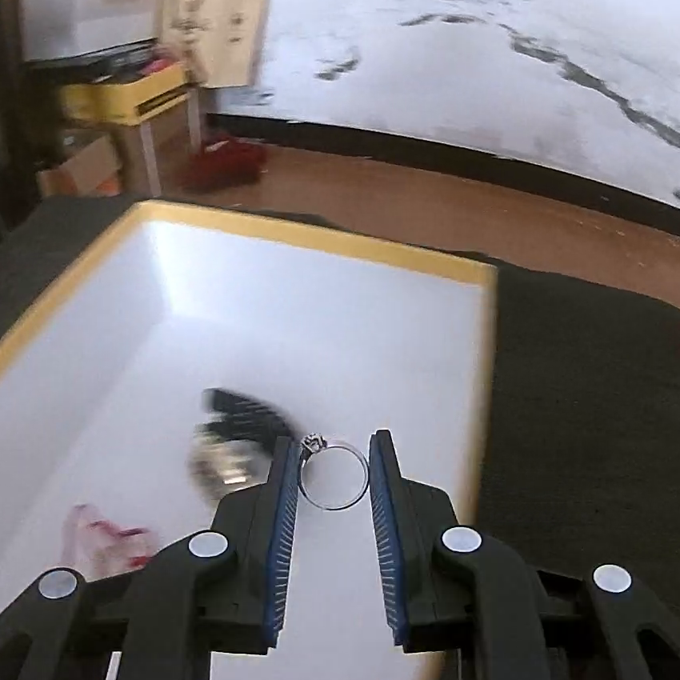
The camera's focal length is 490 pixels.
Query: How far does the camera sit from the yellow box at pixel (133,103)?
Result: 1.093m
